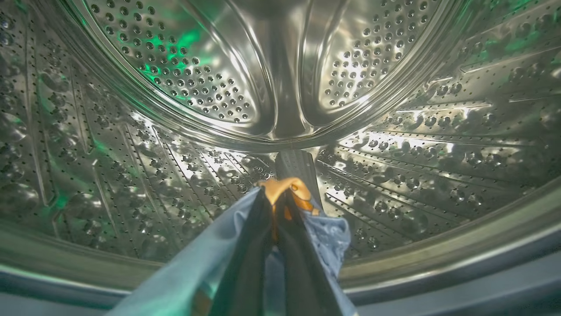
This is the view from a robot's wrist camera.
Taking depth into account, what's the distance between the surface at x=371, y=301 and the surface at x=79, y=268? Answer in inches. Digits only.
7.0
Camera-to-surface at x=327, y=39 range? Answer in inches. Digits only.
10.8
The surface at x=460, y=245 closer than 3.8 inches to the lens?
No.
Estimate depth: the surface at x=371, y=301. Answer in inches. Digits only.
5.4
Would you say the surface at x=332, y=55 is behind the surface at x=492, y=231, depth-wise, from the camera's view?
Yes.
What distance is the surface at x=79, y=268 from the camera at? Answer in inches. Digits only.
4.7
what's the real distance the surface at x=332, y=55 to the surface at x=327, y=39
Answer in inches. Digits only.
0.9
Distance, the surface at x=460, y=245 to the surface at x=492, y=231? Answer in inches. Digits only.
0.7
